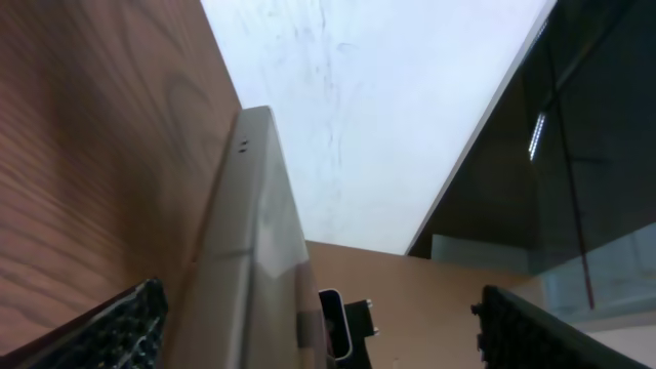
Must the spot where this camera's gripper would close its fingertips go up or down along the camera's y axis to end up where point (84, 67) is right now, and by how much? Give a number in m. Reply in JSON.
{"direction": "up", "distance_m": 0.121}

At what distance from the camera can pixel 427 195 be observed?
2.224 feet

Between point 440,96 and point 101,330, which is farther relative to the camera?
point 440,96

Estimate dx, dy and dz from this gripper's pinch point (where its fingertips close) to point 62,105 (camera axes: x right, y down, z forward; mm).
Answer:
(-187, -90, 135)

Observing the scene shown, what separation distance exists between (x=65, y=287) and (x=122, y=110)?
0.150m

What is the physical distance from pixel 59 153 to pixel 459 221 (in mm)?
928

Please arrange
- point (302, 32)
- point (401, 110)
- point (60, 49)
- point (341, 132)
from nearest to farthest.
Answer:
point (60, 49) < point (302, 32) < point (401, 110) < point (341, 132)

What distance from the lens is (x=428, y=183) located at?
0.640 m

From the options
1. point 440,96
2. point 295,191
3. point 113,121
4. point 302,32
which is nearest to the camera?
point 113,121

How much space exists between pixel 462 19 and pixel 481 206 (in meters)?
0.657

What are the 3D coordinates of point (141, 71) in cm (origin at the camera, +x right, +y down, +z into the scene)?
(-17.2, -10.4, 30.2)

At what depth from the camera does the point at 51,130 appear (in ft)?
0.741

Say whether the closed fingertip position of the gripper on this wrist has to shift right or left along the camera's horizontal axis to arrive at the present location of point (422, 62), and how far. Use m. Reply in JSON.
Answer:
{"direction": "right", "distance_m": 0.110}

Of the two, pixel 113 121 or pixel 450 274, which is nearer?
pixel 113 121

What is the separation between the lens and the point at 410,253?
1.038 meters

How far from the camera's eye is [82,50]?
0.239m

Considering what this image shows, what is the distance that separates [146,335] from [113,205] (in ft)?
0.848

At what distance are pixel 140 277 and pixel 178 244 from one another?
7.0 centimetres

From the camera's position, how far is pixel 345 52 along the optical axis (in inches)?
15.58

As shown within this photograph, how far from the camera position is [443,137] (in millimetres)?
512

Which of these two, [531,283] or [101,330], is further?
[531,283]

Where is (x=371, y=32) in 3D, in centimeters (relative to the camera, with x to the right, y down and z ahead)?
(4.5, -16.8, 36.4)

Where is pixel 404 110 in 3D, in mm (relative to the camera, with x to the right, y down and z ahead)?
(104, -106, 470)

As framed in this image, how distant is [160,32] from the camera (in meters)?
0.318

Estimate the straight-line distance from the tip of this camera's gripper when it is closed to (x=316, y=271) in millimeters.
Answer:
944

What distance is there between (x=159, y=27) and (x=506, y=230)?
3.329ft

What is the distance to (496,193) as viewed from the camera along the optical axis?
2.760 feet
